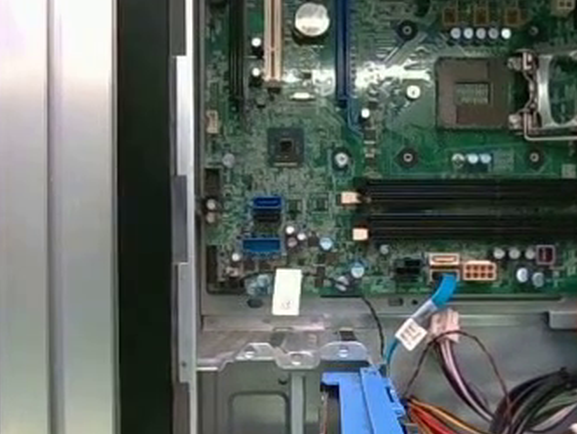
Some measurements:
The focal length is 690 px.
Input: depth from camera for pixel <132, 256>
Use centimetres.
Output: 25 cm.
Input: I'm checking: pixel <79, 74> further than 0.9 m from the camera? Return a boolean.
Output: False
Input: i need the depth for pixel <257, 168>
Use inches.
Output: 16 in.
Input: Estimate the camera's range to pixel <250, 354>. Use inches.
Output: 10 in.
